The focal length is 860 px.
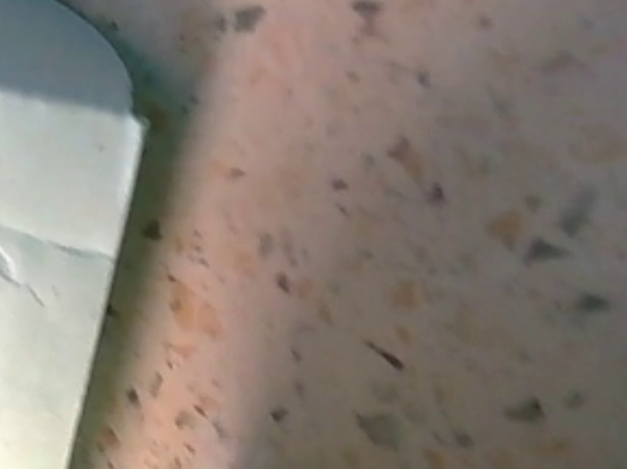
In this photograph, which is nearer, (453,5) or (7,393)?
(453,5)

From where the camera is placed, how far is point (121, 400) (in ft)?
0.336

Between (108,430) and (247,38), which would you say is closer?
(247,38)

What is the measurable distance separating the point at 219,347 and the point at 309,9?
36 mm

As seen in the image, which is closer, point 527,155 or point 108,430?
point 527,155

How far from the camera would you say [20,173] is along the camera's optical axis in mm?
77

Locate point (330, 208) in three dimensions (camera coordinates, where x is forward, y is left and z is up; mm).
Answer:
(77, -1, 2)

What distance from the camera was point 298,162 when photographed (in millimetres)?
78

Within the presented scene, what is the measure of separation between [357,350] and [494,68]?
2.8 cm

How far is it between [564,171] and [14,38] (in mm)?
53

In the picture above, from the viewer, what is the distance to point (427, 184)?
7.1 centimetres

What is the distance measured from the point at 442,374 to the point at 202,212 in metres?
0.030

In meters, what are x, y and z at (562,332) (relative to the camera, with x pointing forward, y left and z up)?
(0.066, -0.018, -0.007)

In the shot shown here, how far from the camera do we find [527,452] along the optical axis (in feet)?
0.230

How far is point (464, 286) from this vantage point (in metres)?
0.070

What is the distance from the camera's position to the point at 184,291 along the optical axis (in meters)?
0.091

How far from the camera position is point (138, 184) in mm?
92

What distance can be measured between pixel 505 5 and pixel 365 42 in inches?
0.48

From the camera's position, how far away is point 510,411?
0.070 meters

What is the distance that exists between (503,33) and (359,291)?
25 millimetres

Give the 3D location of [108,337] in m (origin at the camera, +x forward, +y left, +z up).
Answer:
(0.102, 0.025, -0.012)
